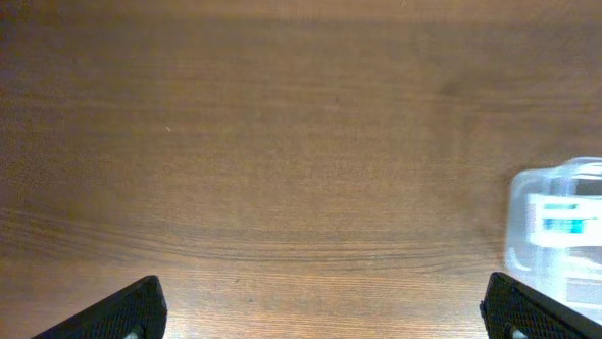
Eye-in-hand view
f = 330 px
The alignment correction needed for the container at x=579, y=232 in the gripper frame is 24.3 centimetres right and 11.7 centimetres down.
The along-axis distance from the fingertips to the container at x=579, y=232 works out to 19.1 centimetres.
